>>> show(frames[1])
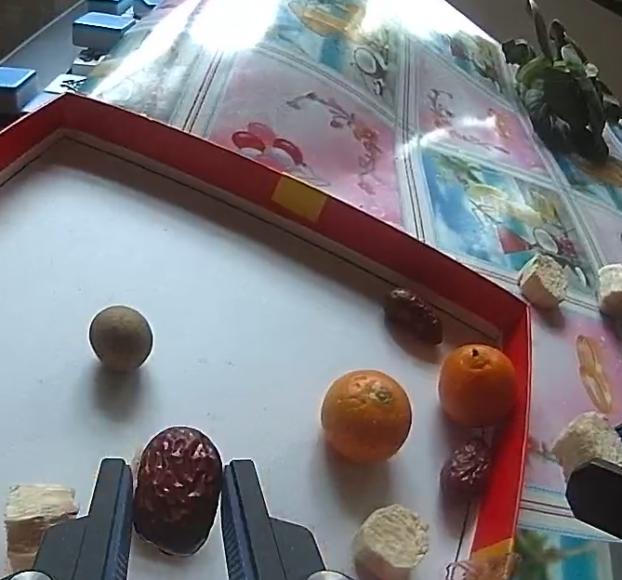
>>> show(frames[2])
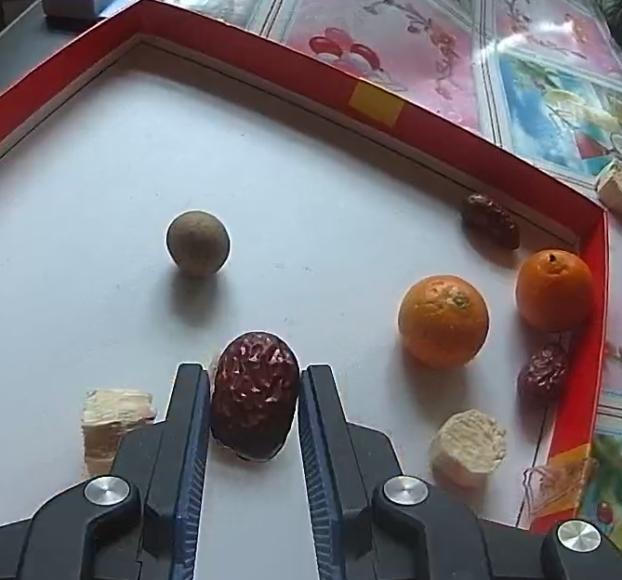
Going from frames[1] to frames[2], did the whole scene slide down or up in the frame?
up
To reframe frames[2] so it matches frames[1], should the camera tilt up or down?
up
